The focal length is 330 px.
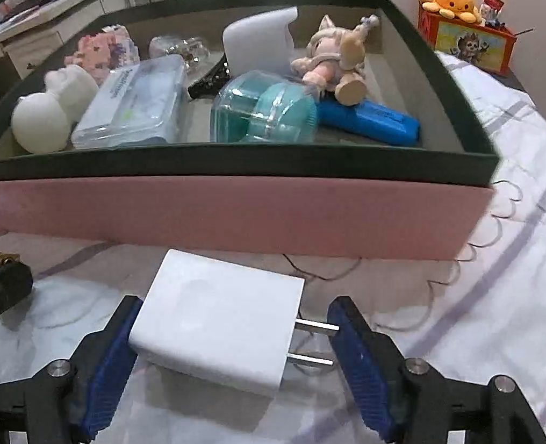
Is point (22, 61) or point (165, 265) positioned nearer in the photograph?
point (165, 265)

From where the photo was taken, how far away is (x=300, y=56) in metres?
0.254

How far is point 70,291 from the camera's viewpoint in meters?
0.136

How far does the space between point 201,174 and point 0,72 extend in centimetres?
253.6

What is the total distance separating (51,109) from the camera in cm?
17.7

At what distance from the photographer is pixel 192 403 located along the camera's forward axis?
10.6 cm

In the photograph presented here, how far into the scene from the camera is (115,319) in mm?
90

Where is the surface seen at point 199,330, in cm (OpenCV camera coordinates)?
(-2.2, 3.2, 9.4)

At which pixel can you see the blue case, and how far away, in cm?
(370, 121), 17.4 cm

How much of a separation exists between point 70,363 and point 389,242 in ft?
0.390

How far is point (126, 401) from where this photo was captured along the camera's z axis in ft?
0.346

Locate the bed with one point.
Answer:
(537,307)

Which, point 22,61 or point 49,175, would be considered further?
point 22,61

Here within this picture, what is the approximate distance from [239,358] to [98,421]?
1.70 inches

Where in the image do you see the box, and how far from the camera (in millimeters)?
(220,215), 125 millimeters

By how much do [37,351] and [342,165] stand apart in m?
0.151

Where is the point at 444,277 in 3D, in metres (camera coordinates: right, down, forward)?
(0.076, 0.024, 0.131)

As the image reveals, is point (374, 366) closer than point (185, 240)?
Yes

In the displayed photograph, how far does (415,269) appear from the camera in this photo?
135mm

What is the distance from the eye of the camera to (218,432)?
9.9cm
